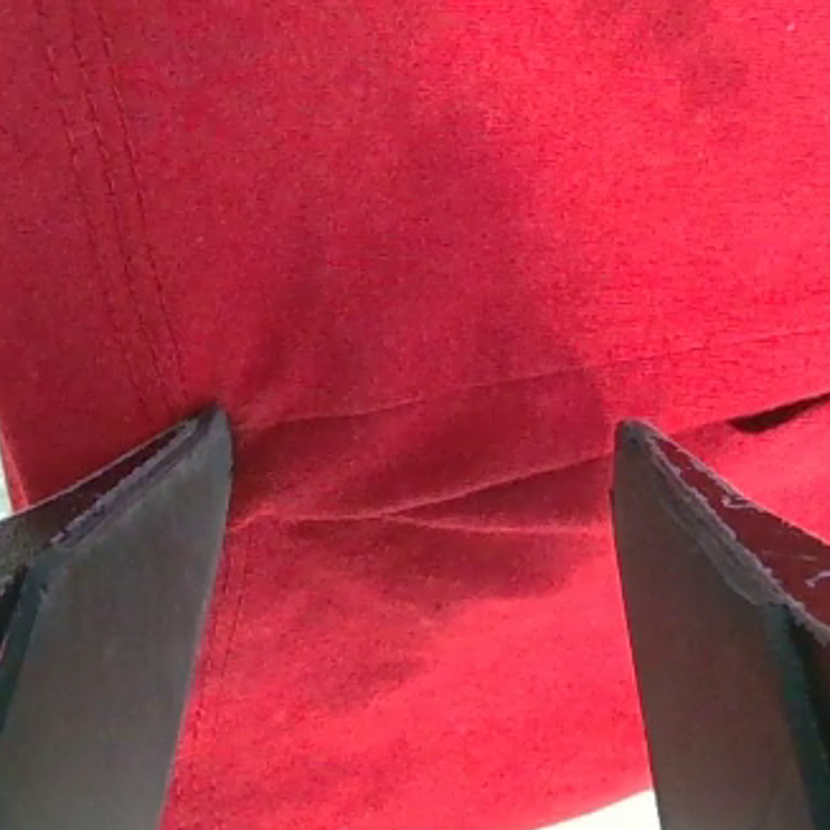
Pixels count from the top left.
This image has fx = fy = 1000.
> For this frame, decide whether the end effector is aligned with the red cloth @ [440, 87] to within 0.02 m.
no
> If we only count the gripper's forward direction, how far is the red cloth from the fingertips?
0.029 m more.
